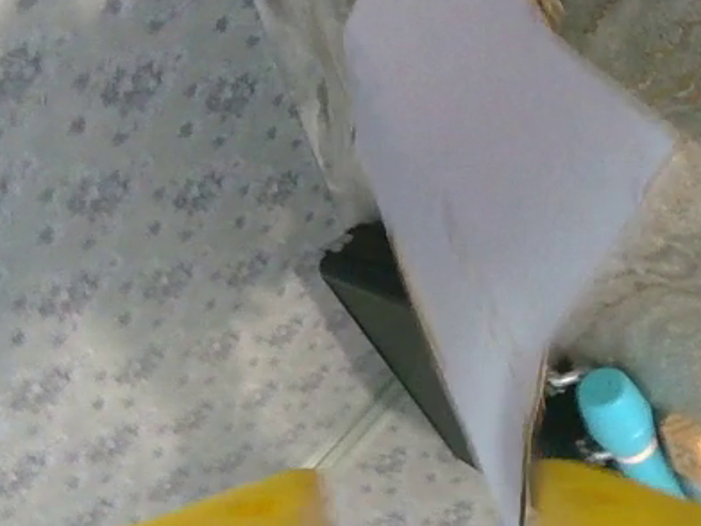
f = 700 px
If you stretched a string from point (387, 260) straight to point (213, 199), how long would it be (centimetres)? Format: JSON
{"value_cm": 16.7}

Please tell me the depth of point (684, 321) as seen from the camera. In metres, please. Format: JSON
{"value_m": 0.385}

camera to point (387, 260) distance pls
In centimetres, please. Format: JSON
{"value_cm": 56.1}

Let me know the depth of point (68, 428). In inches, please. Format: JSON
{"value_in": 25.2}

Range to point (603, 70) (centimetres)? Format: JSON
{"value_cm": 29.7}

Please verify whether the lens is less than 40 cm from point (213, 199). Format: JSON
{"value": false}

